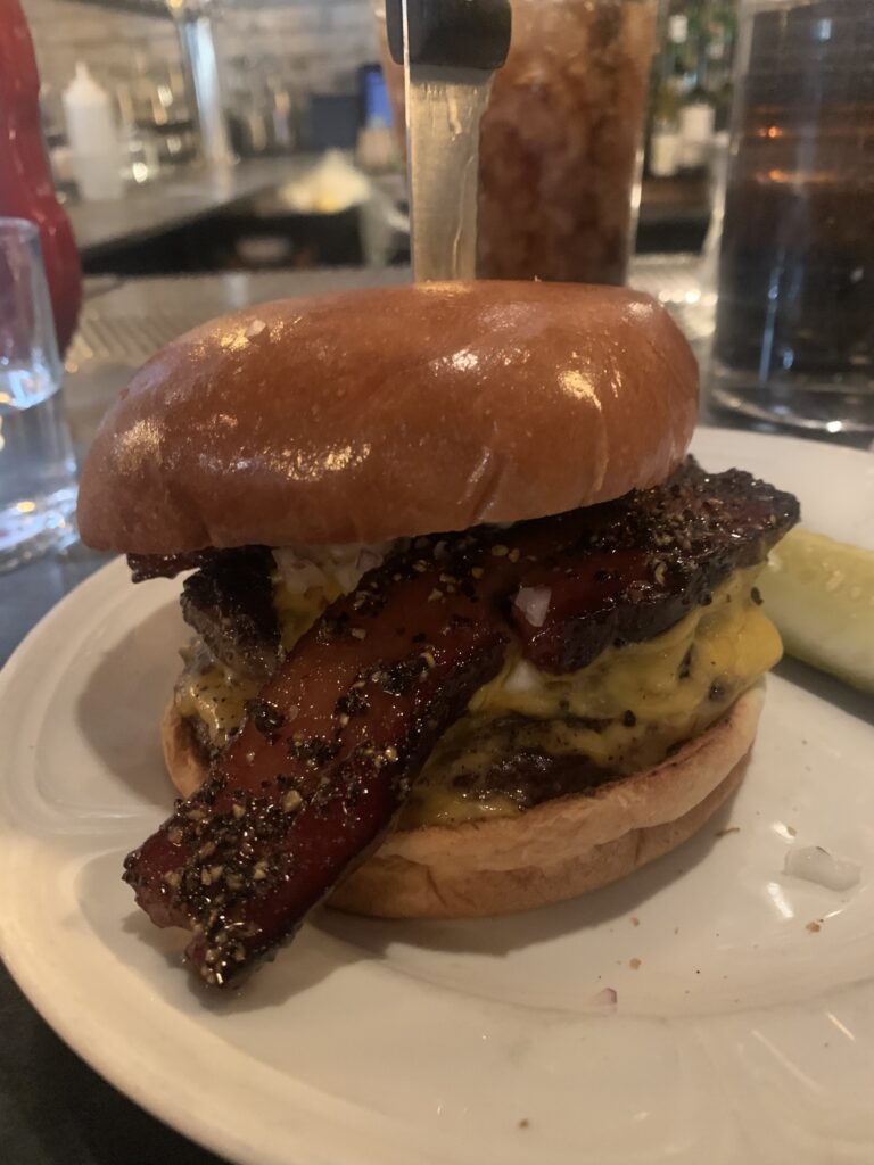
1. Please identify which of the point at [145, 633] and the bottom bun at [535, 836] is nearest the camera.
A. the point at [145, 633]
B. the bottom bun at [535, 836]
B. the bottom bun at [535, 836]
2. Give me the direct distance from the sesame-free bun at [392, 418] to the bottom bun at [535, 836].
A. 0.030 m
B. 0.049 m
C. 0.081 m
C. 0.081 m
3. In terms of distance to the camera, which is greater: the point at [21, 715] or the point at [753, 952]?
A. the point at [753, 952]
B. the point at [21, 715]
B. the point at [21, 715]
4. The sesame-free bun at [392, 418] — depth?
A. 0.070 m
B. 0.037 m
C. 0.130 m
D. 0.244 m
D. 0.244 m
